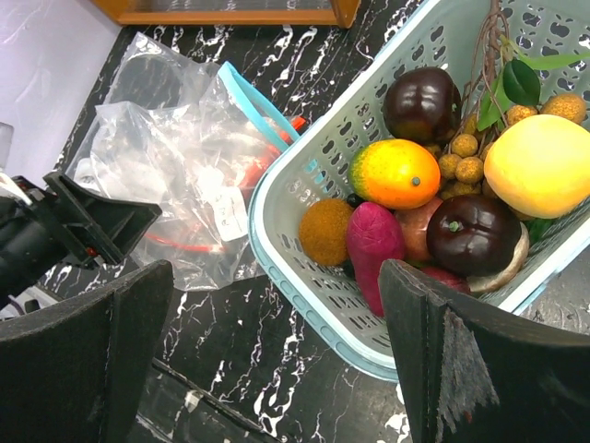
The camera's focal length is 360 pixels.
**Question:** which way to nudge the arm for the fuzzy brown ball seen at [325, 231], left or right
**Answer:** Right.

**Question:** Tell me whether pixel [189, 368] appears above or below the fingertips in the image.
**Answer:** Below.

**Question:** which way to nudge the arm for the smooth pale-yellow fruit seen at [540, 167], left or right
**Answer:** Right.

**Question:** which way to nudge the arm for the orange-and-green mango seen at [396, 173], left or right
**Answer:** Right.

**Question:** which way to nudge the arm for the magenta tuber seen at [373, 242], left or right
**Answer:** Right.

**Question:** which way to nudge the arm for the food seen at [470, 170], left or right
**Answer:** Right.

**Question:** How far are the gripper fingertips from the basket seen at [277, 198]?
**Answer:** 15.6 cm.

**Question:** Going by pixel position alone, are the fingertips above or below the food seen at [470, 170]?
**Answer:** Below.

